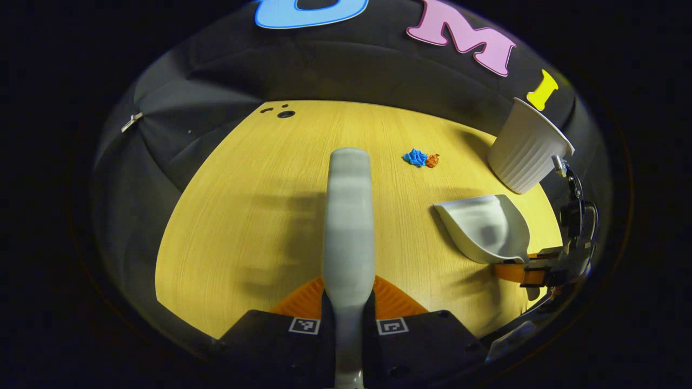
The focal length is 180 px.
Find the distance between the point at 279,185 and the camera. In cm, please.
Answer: 28.1 cm
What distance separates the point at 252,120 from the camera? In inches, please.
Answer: 16.5 in
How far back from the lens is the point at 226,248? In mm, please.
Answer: 206 mm
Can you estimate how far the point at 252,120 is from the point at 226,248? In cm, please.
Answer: 42.5 cm
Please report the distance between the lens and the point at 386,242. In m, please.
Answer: 0.234 m
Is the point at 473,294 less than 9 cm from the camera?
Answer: no
